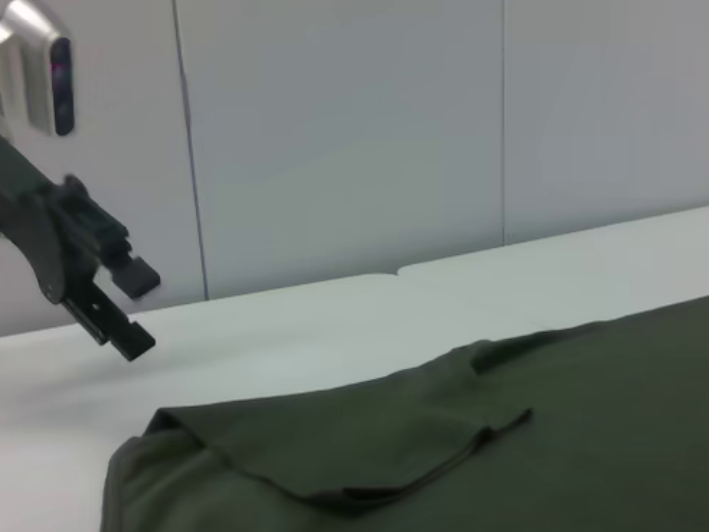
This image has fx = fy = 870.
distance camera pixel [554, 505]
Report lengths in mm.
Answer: I'd estimate 435 mm.
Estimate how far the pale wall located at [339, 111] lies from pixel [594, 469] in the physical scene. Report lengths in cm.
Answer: Estimated: 57.5 cm.
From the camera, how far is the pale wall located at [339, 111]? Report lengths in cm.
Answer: Somewhere near 95.3 cm.
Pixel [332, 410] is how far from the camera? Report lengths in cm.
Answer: Pixel [332, 410] sits about 56.4 cm away.
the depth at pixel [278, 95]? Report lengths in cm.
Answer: Looks like 91.8 cm.
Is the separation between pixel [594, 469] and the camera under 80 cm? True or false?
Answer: True
